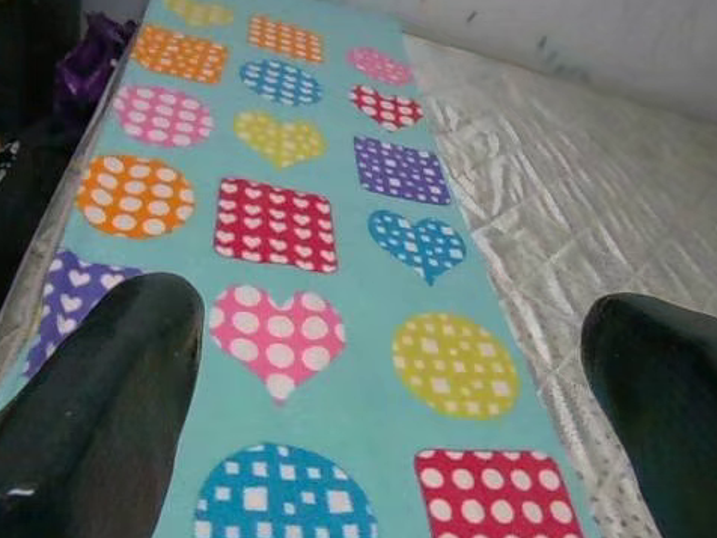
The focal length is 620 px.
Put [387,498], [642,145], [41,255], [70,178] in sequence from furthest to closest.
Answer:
1. [642,145]
2. [70,178]
3. [41,255]
4. [387,498]

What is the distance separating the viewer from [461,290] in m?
0.710

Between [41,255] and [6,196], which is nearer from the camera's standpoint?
[41,255]

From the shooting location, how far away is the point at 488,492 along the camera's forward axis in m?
0.510

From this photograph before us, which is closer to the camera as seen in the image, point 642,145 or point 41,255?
point 41,255

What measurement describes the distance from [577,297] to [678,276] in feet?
0.737

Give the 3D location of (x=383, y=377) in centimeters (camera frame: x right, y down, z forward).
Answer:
(2.3, 10.2, 57.2)

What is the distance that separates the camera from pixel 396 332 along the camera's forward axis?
62.3cm

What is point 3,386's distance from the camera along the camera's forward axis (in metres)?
0.442

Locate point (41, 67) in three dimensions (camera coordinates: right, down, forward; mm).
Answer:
(-533, -339, 1024)

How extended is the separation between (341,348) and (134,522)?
51.0 centimetres

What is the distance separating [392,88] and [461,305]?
50.8 cm

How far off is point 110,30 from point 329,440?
37.16 inches

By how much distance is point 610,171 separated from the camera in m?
1.095

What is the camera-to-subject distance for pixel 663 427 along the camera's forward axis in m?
0.081

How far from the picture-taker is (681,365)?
77 mm

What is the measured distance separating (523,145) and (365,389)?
66.4 cm

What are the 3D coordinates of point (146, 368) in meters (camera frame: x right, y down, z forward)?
(-0.027, 0.012, 0.076)

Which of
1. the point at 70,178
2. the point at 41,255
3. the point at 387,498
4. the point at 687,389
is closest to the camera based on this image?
the point at 687,389

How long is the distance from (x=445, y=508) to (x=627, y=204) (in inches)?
28.19

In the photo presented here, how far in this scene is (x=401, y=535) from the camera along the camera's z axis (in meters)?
0.458

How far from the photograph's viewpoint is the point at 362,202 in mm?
776

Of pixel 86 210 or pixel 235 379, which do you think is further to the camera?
pixel 86 210
